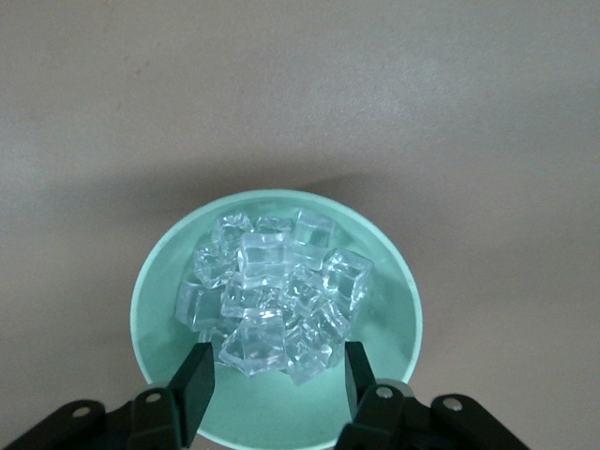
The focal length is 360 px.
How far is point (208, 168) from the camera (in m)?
0.203
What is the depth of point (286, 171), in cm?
20.3
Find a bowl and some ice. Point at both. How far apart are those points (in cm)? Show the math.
Bowl: pixel (261, 412), depth: about 20.0 cm
Ice: pixel (313, 230), depth: about 19.2 cm
Offset in the image plane: about 10.5 cm
Depth offset = 20.0 - 19.2 = 0.8 cm
Total distance = sqrt(offset in the image plane^2 + depth offset^2) = sqrt(10.5^2 + 0.8^2) = 10.5 cm
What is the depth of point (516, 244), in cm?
21.2
